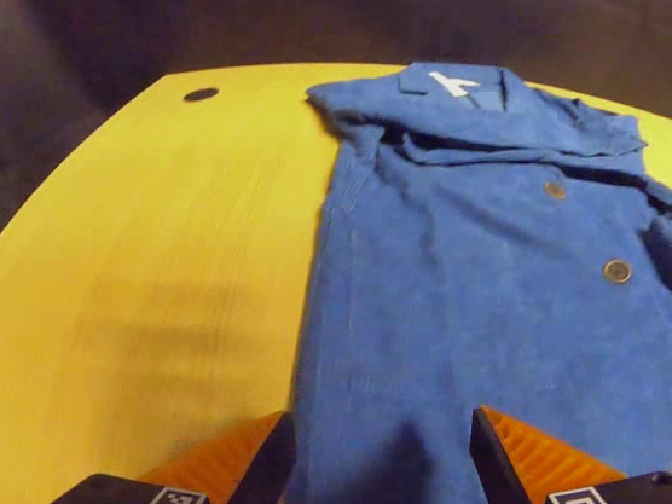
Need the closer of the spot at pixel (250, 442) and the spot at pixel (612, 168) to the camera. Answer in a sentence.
The spot at pixel (250, 442) sits closer.
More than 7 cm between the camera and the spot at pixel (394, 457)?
Yes.
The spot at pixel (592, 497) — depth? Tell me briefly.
About 5.7 cm.
